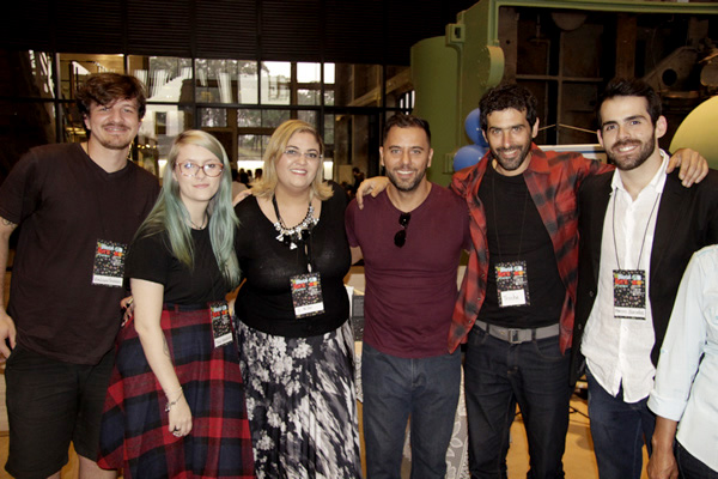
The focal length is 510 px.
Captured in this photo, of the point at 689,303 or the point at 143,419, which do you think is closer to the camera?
the point at 689,303

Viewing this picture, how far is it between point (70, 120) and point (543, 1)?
705 cm

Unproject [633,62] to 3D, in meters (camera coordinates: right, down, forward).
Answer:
(3.21, -2.06, 5.95)

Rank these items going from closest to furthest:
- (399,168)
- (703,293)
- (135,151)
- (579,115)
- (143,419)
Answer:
1. (703,293)
2. (143,419)
3. (399,168)
4. (579,115)
5. (135,151)

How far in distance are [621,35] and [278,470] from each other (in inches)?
240

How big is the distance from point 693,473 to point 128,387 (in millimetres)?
1756

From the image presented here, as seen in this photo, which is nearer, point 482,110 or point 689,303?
point 689,303

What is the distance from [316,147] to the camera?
2139mm

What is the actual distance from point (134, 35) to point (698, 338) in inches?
329

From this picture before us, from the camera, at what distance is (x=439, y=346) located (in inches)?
81.0

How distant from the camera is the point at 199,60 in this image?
310 inches

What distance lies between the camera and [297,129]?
210 centimetres

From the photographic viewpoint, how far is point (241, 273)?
6.84ft

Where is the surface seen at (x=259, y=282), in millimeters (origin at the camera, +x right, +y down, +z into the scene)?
(-404, 172, 2061)

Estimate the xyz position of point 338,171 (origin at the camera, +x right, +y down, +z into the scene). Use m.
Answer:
(-0.35, -1.14, 8.62)

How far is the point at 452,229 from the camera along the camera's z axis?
82.6 inches

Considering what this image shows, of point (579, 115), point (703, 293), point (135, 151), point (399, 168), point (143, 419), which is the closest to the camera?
point (703, 293)

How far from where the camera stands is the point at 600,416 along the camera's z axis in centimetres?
190

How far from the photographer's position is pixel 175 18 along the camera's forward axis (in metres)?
7.77

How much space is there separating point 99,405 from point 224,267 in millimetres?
802

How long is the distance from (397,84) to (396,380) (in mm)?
7023

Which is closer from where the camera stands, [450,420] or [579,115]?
[450,420]

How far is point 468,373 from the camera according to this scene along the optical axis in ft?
7.21
